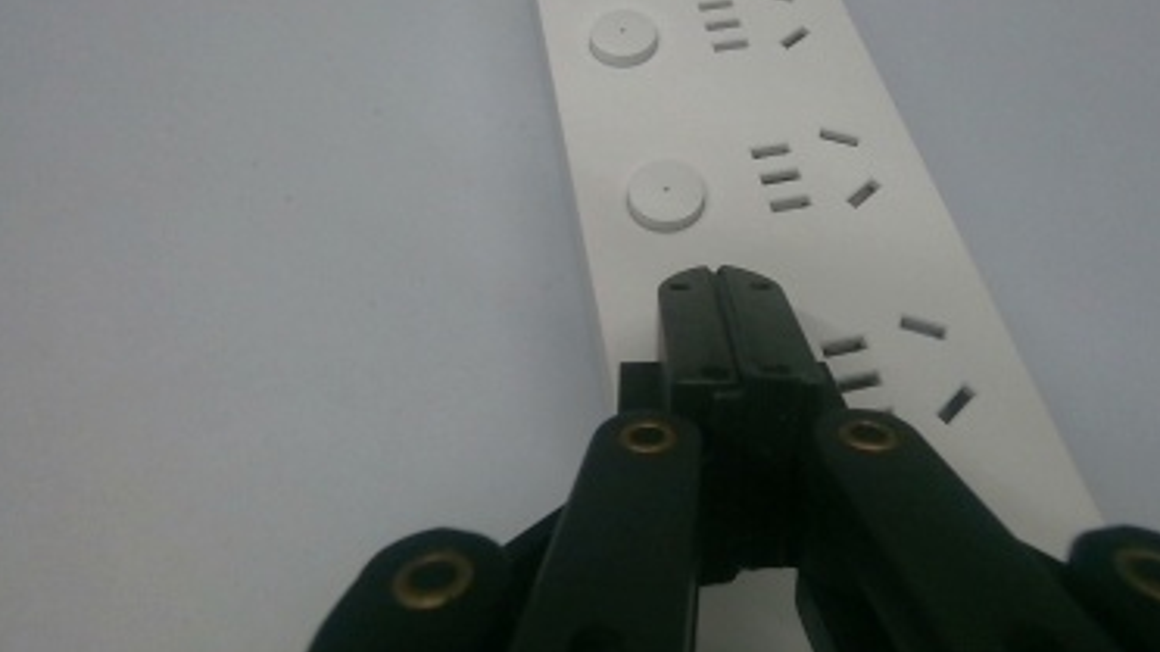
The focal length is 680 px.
Operator: Teleop here, how wide is the round button at pixel x=665, y=198 so I can set the jaws (meters)? Just the number.
Robot: 0.014
Operator: What depth does the camera see the round button at pixel x=665, y=198 at (meters)? Just the number.
Robot: 0.122
